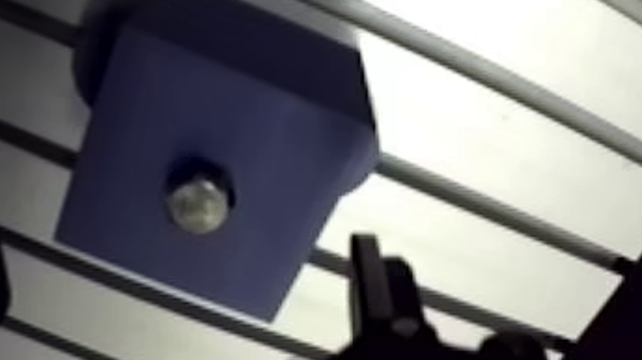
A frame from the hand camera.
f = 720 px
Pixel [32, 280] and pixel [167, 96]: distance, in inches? 6.4 in
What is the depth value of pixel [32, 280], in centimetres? 30.4 cm
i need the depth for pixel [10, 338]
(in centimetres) 32.1 cm
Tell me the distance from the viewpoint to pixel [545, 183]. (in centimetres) 28.2 cm
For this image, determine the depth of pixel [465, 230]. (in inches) 11.5 in
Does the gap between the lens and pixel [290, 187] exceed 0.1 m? yes
